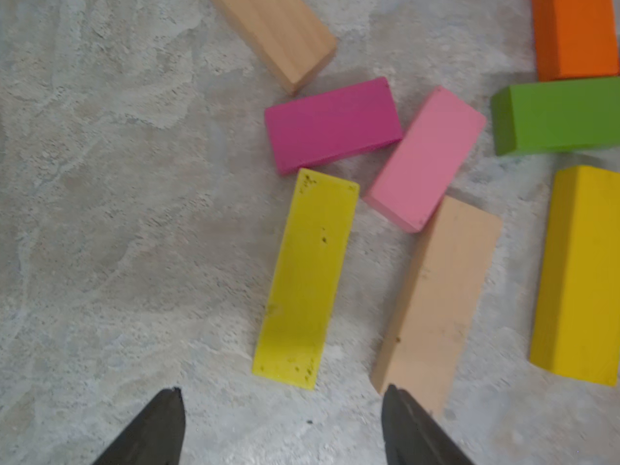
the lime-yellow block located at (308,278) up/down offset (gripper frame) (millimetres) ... 2 up
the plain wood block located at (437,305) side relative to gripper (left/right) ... right
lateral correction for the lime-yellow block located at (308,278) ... right
